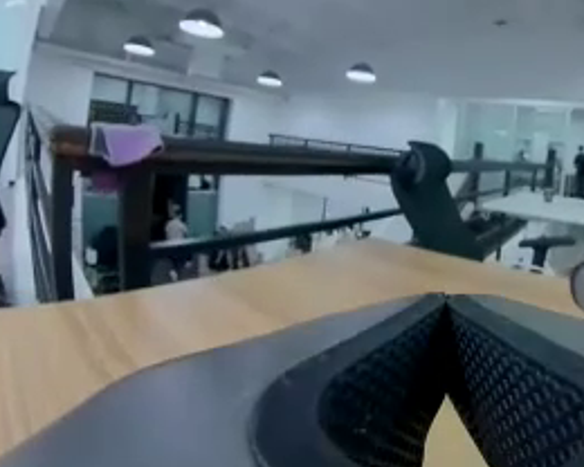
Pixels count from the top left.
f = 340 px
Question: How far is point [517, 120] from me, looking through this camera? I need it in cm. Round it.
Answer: 429 cm

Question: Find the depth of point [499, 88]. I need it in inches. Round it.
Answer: 167 in

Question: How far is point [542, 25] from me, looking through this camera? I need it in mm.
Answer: 3523 mm

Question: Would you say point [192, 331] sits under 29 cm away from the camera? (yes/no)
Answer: No

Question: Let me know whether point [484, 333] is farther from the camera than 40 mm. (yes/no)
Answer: Yes

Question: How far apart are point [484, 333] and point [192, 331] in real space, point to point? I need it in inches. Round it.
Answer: 21 in

